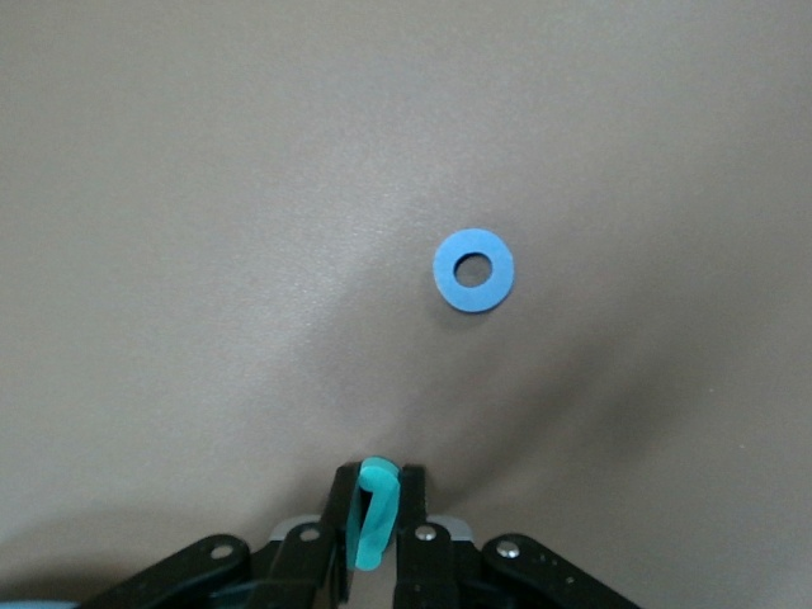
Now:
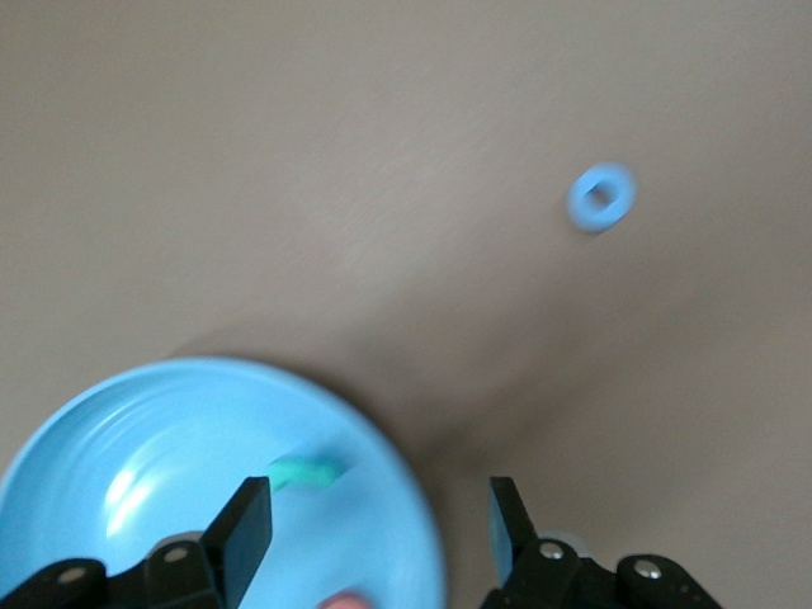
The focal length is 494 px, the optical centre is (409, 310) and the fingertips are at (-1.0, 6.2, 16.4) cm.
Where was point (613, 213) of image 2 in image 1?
[492, 291]
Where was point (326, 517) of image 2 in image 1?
out of view
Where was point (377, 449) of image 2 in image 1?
out of view
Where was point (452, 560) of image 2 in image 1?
out of view
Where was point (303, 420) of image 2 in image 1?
out of view
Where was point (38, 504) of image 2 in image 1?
out of view
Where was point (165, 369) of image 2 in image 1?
out of view
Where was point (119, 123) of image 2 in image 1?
out of view
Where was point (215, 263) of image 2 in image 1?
out of view
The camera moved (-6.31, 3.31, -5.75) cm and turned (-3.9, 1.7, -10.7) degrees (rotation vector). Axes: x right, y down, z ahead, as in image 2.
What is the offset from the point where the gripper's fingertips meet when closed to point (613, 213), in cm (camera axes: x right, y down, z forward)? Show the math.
Match in image 1: (492, 291)
Lens distortion: small
Without the rotation = (492, 291) rotated by (3.9, -1.7, 10.7) degrees = (483, 272)
Disparity in x = 483 - 613 = -130 px
Pixels from centre = 483 - 409 = 74 px
Depth = (focal length * move right - pixels from centre * move ahead) / disparity = (494 * (-6.31) - 74 * (-5.75)) / (-130) = (-3117.14 - (-425.5)) / (-130) = -2691.64 / (-130) = 20.7 cm
Right of the camera = (x - centre x) * depth / focal length = (613 - 409) * 20.7 / 494 = 8.5 cm
Down from the camera = (y - centre y) * depth / focal length = (213 - 310) * 20.7 / 494 = -4.1 cm
From the fingertips = (right, down, depth) - fingertips = (8.5, -4.1, 20.7) - (-1.0, 6.2, 16.4) = (9.5, -10.3, 4.3) cm
If I closed now, would that point be between the fingertips? no
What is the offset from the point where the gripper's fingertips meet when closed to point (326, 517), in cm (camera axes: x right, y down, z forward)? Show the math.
Match in image 1: out of view, so can't triangulate
Depth ≈ 22.1 cm
Right of the camera = (x - centre x) * depth / focal length = (326 - 409) * 22.1 / 494 = -3.7 cm
Down from the camera = (y - centre y) * depth / focal length = (517 - 310) * 22.1 / 494 = 9.3 cm
From the fingertips = (right, down, depth) - fingertips = (-3.7, 9.3, 22.1) - (-1.0, 6.2, 16.4) = (-2.7, 3.1, 5.7) cm
If I closed now, would that point be between the fingertips? no
